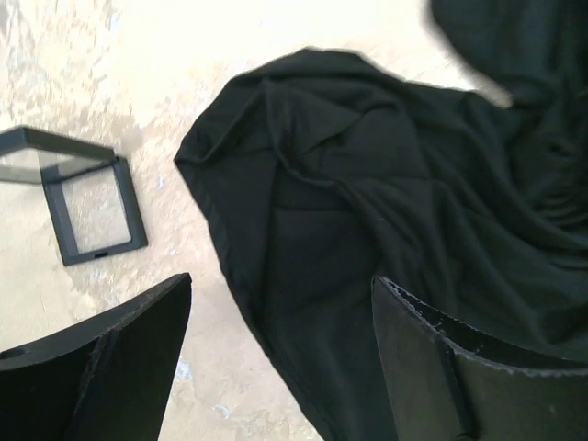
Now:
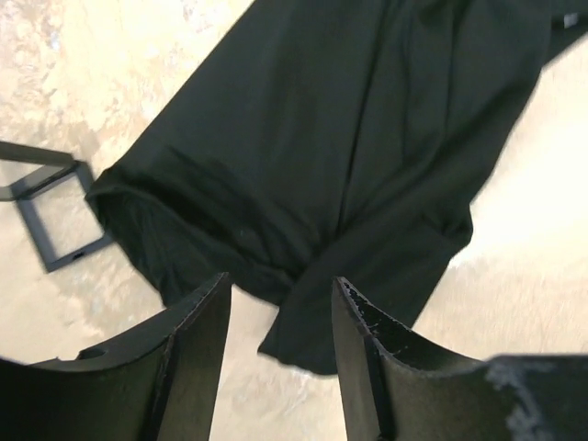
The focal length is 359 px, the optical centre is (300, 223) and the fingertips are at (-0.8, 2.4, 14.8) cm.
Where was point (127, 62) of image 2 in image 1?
[189, 62]
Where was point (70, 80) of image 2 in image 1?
[123, 68]
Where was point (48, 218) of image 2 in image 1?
[74, 208]
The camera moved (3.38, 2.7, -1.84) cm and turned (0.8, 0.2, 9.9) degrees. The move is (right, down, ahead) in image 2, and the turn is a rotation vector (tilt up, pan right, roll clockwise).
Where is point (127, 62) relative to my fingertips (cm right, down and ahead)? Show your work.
Match in image 1: (189, 62)
Lens distortion: small
Corrected for the turn = (189, 62) rotated by (-0.8, -0.2, -9.9) degrees = (163, 89)
Disparity in x = 163 - 127 = 36 px
Pixels from centre = 163 - 300 = -137 px
Depth = (focal length * move right - pixels from centre * move ahead) / disparity = (359 * 3.38 - (-137) * (-1.84)) / 36 = (1213.42 - 252.08) / 36 = 961.34 / 36 = 26.7 cm
Right of the camera ≈ -13.0 cm
Down from the camera ≈ -12.1 cm
Offset = (right, down, depth) - fingertips = (-13.0, -12.1, 26.7) - (-0.8, 2.4, 14.8) = (-12.2, -14.5, 11.9) cm
If I closed now, would that point be between the fingertips? no
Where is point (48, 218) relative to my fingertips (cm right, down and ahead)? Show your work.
Match in image 1: (74, 208)
Lens distortion: small
Corrected for the turn = (74, 208) rotated by (-0.8, -0.2, -9.9) degrees = (73, 252)
Disparity in y = 252 - 218 = 34 px
Pixels from centre = 252 - 223 = 29 px
Depth = (focal length * move down - pixels from centre * move ahead) / disparity = (359 * 2.7 - 29 * (-1.84)) / 34 = (969.3 - (-53.36)) / 34 = 1022.66 / 34 = 30.1 cm
Right of the camera ≈ -21.4 cm
Down from the camera ≈ -0.5 cm
Offset = (right, down, depth) - fingertips = (-21.4, -0.5, 30.1) - (-0.8, 2.4, 14.8) = (-20.6, -2.9, 15.3) cm
If I closed now, would that point be between the fingertips? no
